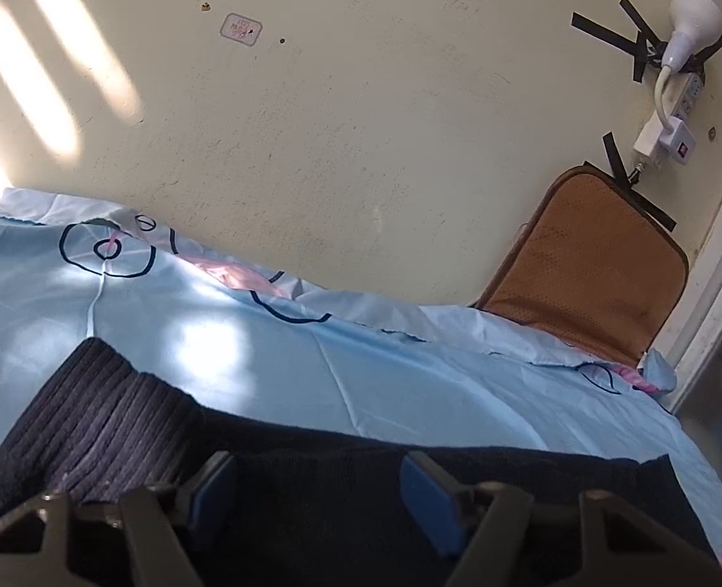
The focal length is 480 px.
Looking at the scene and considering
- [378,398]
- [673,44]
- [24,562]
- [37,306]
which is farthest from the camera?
[673,44]

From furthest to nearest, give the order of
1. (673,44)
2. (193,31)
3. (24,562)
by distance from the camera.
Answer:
(673,44)
(193,31)
(24,562)

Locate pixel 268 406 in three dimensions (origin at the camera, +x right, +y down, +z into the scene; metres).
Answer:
(-0.050, 0.061, 0.256)

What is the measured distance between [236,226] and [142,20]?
225 mm

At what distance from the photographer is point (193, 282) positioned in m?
0.356

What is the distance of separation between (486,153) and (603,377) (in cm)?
31.9

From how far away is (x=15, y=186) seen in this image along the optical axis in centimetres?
37.4

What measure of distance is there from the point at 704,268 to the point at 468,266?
18.14 inches

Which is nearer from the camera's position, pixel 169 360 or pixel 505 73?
pixel 169 360

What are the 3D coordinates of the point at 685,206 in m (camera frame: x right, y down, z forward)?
(0.503, -0.151, 0.619)

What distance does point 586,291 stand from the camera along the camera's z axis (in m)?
0.589

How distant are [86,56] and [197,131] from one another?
134 millimetres

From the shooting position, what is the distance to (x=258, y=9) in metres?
0.380

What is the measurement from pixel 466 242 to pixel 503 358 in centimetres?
13.4

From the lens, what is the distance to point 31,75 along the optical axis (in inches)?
13.33

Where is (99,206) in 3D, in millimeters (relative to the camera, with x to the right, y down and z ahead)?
(-230, -84, 383)

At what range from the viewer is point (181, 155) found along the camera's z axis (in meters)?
0.418

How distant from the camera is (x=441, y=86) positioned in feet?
1.493

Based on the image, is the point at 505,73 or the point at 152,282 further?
the point at 505,73

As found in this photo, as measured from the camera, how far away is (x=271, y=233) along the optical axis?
1.552 ft

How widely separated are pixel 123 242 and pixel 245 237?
0.456 ft

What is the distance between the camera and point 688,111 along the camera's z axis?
0.504 m

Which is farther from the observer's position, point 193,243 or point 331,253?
point 331,253
